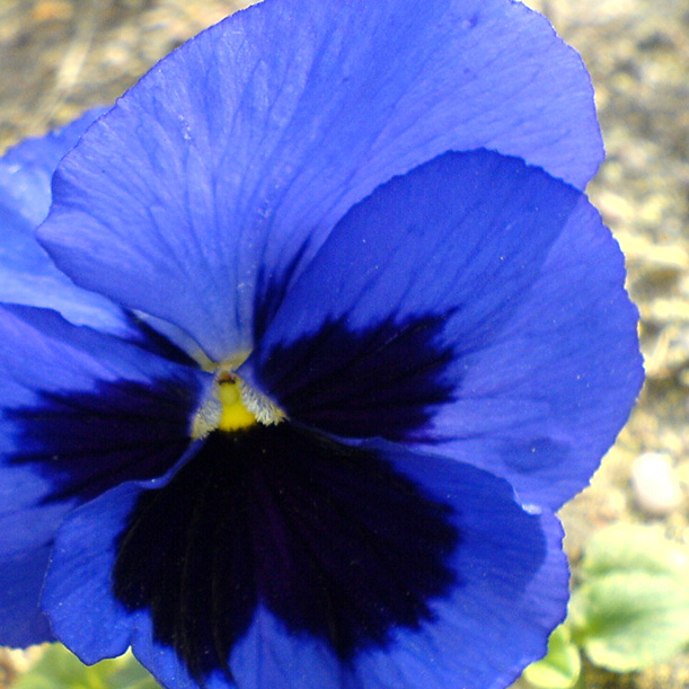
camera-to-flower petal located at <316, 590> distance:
11 centimeters.
